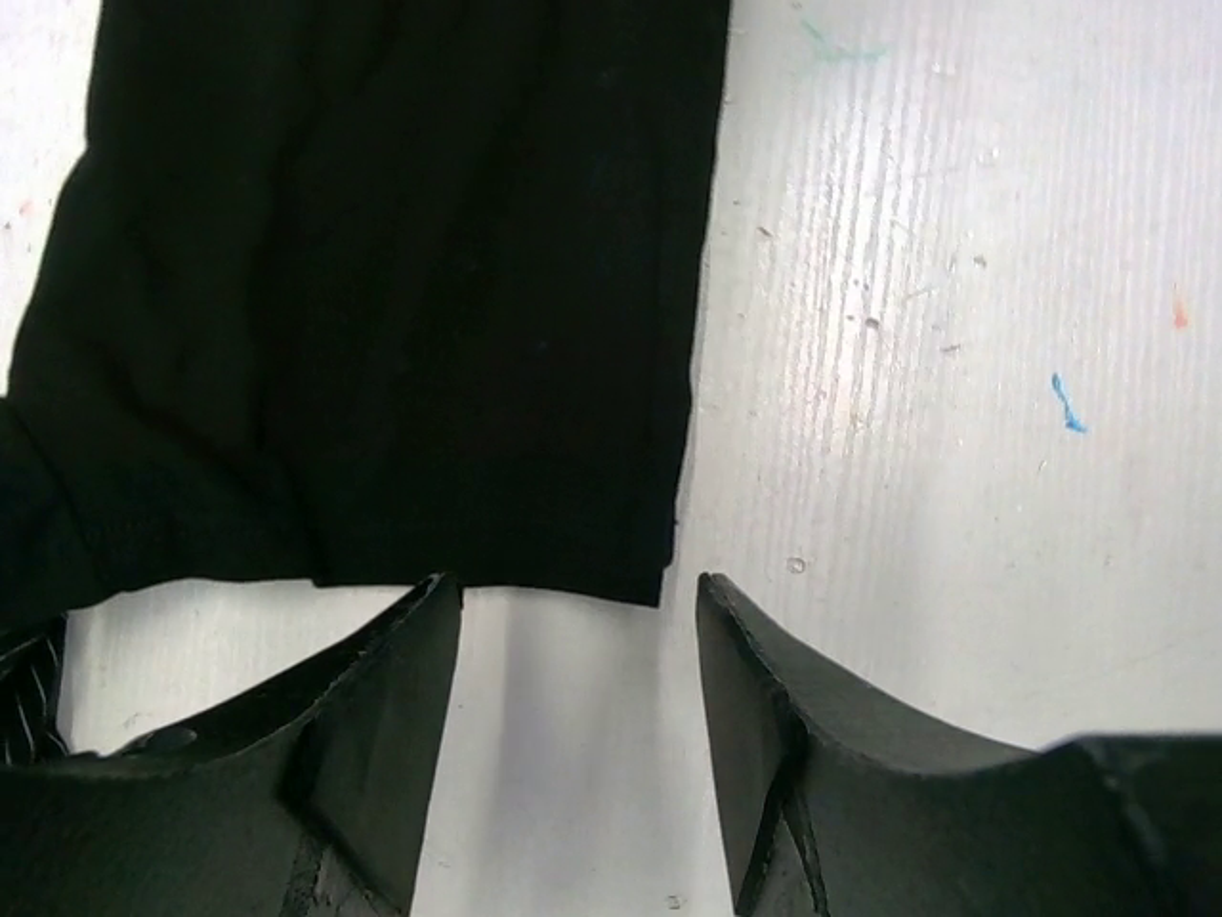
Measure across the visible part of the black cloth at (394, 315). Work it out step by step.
Physical size ≈ 16.0 cm
Edge pixels: (25, 315), (694, 315)
Size in the image = 694 − 25 = 669 px
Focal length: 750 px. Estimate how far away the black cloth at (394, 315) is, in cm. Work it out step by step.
Distance = focal length × physical size ÷ size in the image = 750 × 16.0 ÷ 669 = 17.9 cm
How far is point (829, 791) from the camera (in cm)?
6.3
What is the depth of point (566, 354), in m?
0.188
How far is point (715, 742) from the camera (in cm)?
12.6
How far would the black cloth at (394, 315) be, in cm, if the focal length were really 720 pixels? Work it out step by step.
Distance = focal length × physical size ÷ size in the image = 720 × 16.0 ÷ 669 = 17.2 cm
